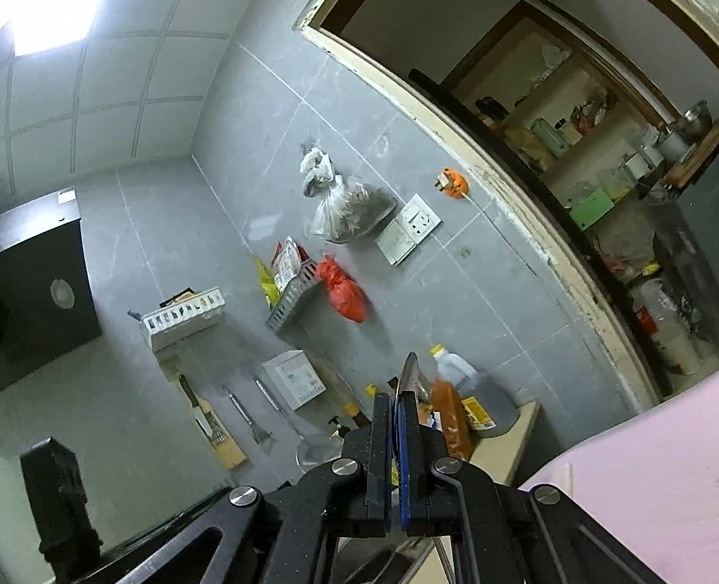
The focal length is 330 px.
Input: Estimate the distance between the camera and the surface at (510, 98). Answer in cm. Roughly is fine. Just the number.
Output: 154
Input: What's the distance to the surface at (323, 370) from the camera position, in cm? Roughly is fine. Just the number.
Output: 102
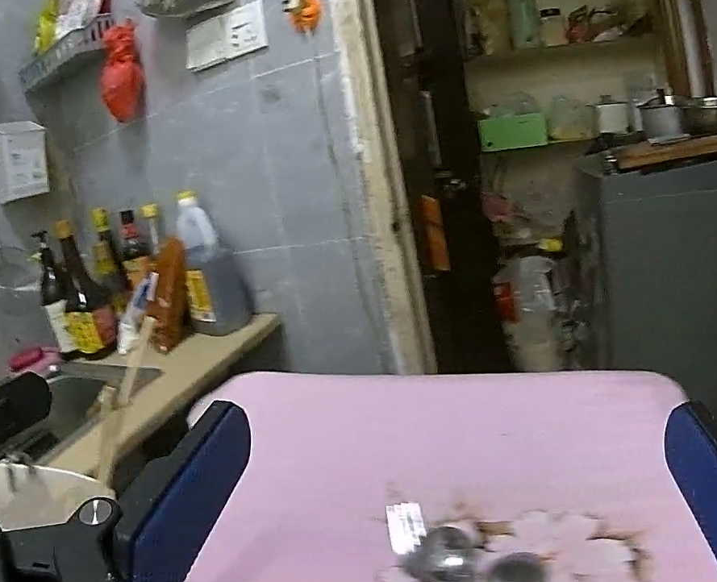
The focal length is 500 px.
Input: Estimate the distance between the camera and the surface at (393, 481). Answer in cm. Roughly is fine. Just the number.
Output: 41
Input: What's the distance to the surface at (493, 193) from the camera position, in cm? Roughly is fine. Just the number.
Output: 197
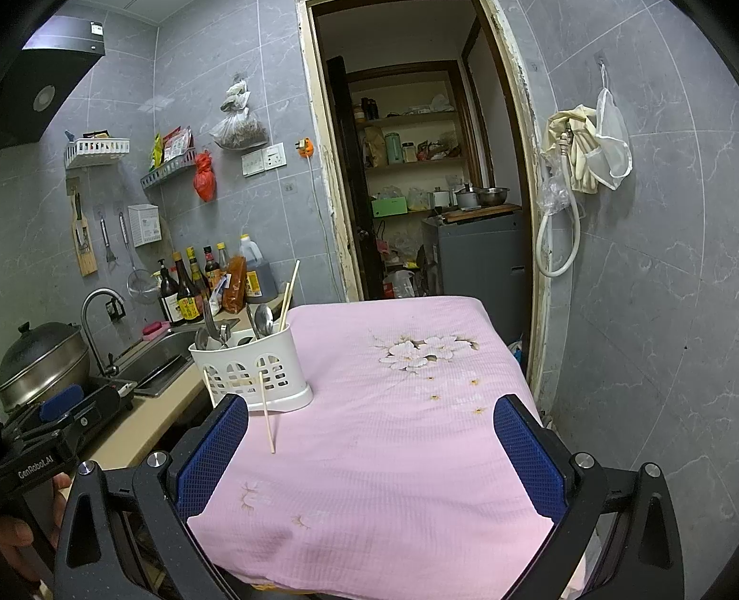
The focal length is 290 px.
Input: Estimate the distance between the camera and the surface at (279, 369). Answer in cm. Roughly is fine. Just the number.
Output: 42
Input: What's the distance to the surface at (298, 338) from the camera position, in cm? Roughly is fine. Just the number.
Output: 65
